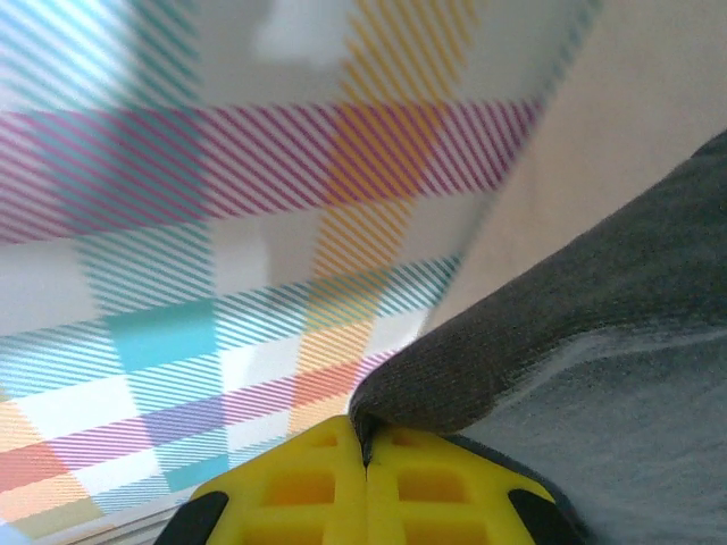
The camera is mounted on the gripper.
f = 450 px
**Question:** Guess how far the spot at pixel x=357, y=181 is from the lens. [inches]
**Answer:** 13.7

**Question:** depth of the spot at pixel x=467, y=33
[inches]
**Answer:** 11.4

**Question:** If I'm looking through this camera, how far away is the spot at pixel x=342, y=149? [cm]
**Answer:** 32.1

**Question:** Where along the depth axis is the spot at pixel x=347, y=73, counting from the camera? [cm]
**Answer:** 27.9

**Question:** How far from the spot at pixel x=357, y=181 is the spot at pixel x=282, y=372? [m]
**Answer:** 0.274

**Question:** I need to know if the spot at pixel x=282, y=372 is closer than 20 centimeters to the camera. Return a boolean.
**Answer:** false

